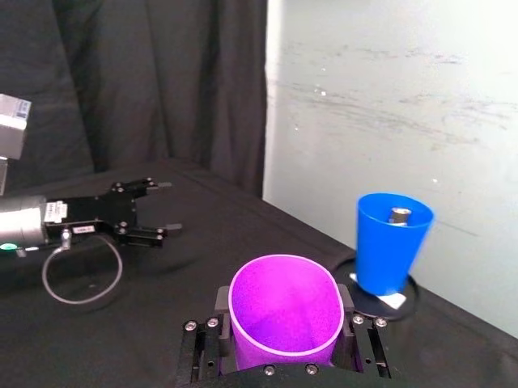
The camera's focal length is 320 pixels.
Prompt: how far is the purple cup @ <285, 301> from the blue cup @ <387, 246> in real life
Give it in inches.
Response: About 5 inches.

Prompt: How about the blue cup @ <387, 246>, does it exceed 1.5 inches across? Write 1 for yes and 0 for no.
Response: 1

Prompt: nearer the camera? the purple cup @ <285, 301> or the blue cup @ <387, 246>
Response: The purple cup.

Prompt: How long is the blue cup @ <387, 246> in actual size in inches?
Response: About 4 inches.

